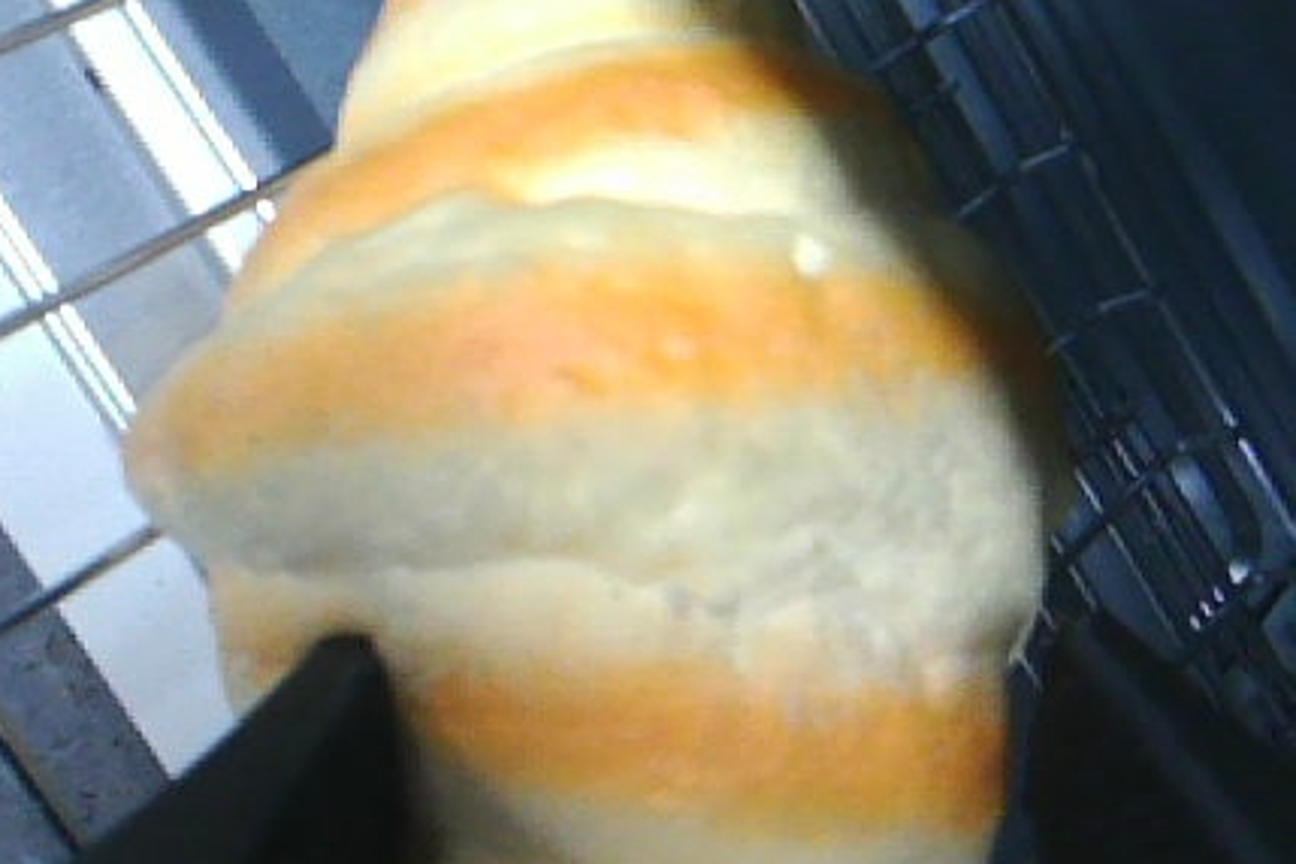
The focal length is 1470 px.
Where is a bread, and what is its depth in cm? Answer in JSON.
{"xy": [611, 391], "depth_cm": 10.2}
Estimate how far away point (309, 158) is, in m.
0.19
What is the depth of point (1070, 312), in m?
0.29
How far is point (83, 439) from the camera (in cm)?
17.3
